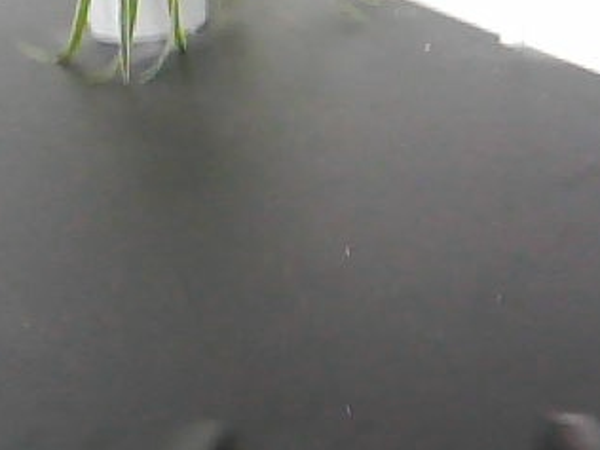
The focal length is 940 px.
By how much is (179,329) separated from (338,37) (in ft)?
1.982

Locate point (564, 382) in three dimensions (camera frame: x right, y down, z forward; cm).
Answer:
(13.3, 7.9, 46.0)

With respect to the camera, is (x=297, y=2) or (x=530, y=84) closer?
(x=530, y=84)

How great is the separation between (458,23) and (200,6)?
0.320 metres

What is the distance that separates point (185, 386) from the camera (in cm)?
50.2

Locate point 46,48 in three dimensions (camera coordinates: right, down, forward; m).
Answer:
(-0.297, -0.209, 1.156)

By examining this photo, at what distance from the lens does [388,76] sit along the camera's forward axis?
93.0cm

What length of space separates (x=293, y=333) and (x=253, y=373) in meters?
0.040

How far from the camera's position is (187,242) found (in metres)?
0.655

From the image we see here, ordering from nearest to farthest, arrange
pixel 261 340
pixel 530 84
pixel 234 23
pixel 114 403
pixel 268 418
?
pixel 268 418
pixel 114 403
pixel 261 340
pixel 530 84
pixel 234 23

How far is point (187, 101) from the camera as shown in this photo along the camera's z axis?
925 mm

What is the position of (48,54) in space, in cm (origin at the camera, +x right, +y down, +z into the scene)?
(-29.0, -19.9, 113.7)

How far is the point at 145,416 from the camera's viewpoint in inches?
18.95

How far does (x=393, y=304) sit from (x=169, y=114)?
1.372ft

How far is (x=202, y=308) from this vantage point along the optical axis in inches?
22.51

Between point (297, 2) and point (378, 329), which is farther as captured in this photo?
point (297, 2)

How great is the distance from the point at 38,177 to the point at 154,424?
37.2 cm

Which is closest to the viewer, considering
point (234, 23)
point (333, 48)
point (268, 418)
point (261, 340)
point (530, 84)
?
point (268, 418)

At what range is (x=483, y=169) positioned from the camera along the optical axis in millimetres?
702

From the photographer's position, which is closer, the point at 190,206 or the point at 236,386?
the point at 236,386

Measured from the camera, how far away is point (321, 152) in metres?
0.769

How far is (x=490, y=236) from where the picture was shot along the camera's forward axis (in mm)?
607

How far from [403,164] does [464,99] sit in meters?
0.148
